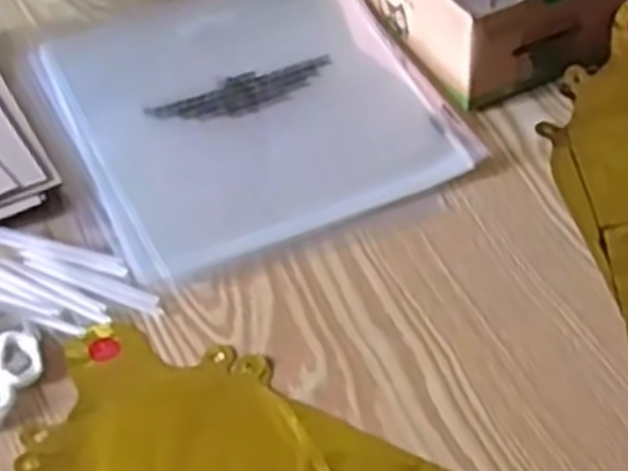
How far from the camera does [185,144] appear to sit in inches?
24.01

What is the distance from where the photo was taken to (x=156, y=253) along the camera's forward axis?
21.89 inches

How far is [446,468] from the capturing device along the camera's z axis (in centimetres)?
45.2

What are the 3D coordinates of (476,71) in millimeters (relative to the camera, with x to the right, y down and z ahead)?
(101, -101, 598)

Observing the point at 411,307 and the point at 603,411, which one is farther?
the point at 411,307

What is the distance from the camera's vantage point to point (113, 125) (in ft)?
2.053

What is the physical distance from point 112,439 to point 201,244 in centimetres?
12.8

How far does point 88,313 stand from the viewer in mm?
531

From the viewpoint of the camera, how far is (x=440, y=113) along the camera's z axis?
0.610m

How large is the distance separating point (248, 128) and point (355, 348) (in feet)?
0.582

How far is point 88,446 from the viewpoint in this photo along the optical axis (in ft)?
1.572

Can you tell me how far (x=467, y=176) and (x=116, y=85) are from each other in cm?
22.9

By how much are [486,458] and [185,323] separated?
0.582 ft

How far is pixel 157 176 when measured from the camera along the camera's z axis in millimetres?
594

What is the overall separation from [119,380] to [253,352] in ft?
0.219

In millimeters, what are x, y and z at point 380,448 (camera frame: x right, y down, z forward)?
(33, 104, 463)

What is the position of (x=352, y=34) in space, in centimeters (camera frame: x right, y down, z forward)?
(2.9, -13.2, 66.5)

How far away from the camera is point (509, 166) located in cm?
58.8

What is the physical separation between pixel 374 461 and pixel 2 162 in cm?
29.2
